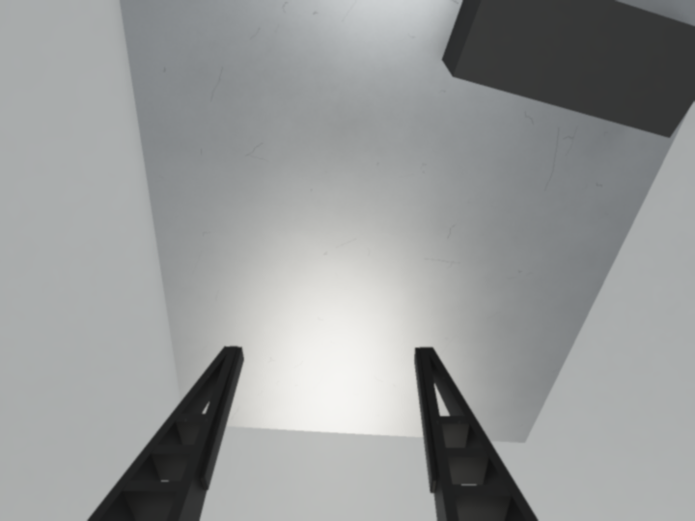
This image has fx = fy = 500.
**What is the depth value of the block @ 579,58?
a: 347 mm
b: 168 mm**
b

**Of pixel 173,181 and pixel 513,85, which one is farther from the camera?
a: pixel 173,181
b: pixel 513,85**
a

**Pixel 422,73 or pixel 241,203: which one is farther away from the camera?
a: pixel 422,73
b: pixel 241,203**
b

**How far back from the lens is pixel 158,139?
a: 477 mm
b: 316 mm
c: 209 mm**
c

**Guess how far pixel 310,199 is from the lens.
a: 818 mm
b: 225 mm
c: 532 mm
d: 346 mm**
b

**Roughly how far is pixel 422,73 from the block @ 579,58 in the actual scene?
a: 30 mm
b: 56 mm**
b

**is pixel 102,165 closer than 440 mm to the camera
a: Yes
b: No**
a

